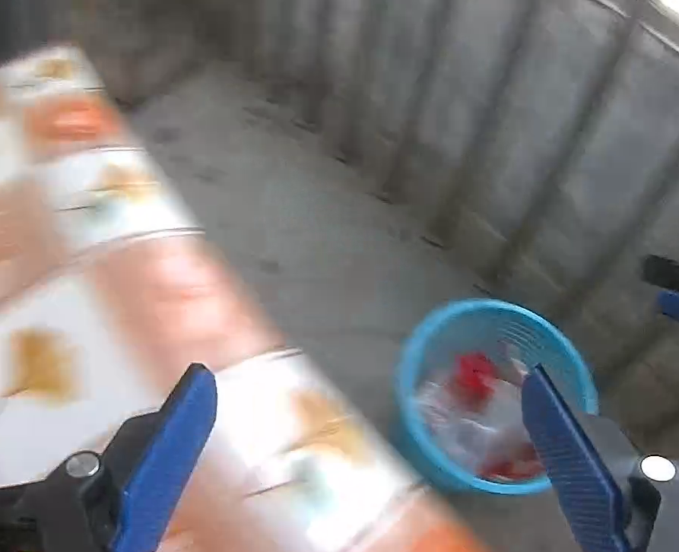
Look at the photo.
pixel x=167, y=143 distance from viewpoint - 1.00 m
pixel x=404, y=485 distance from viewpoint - 0.21 m
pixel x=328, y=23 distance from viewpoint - 0.92 m
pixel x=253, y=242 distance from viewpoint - 0.87 m
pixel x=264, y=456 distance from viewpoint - 0.19 m
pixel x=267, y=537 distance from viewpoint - 0.16 m
